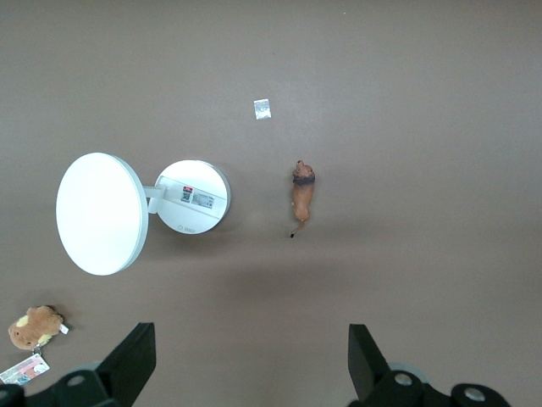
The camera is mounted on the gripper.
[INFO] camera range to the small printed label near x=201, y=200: 51.9cm.
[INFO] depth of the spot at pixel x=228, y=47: 51.4cm.
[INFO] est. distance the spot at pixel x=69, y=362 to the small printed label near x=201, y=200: 39.7cm.
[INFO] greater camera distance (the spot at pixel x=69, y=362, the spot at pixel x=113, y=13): The spot at pixel x=69, y=362.
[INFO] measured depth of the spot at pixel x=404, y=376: 10.4cm.
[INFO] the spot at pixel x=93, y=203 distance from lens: 30.9cm.
